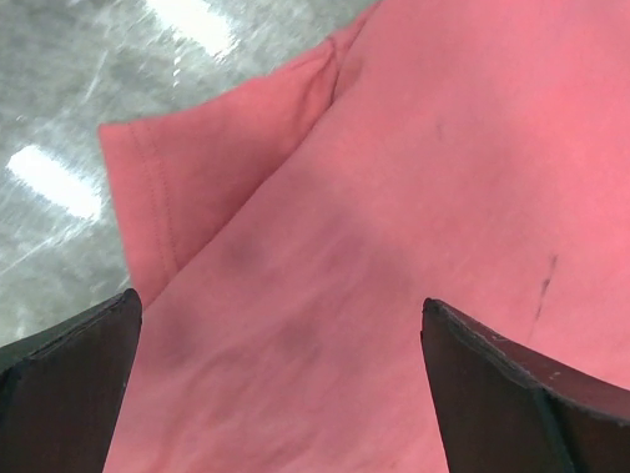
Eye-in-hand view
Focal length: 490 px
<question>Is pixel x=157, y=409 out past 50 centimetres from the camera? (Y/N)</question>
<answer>N</answer>
